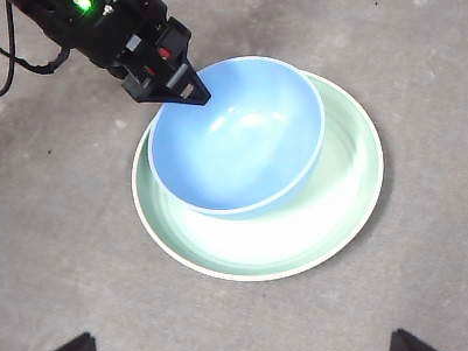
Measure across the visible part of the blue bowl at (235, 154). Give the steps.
Physical size ≈ 13.5 cm
Edge pixels: (176, 196), (306, 78)
Apparent size = √((306 - 176)² + (196 - 78)²) = 176 px
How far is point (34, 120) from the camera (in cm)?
49.6
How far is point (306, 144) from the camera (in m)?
0.418
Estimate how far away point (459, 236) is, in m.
0.398
